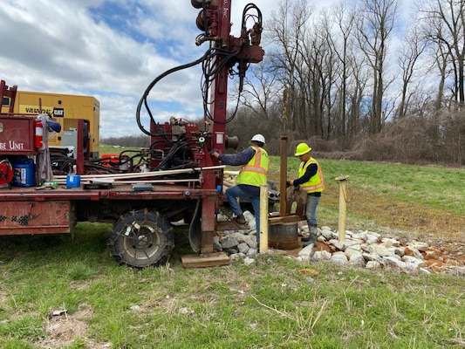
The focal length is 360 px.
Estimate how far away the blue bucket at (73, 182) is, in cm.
503.5
